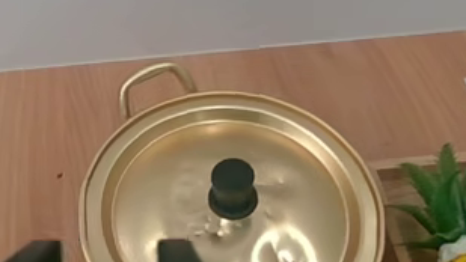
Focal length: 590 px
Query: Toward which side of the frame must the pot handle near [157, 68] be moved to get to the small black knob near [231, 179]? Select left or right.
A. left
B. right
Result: B
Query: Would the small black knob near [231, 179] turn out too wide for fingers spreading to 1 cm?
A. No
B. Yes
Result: B
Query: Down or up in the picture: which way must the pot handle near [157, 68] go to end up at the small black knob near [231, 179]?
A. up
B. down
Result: B
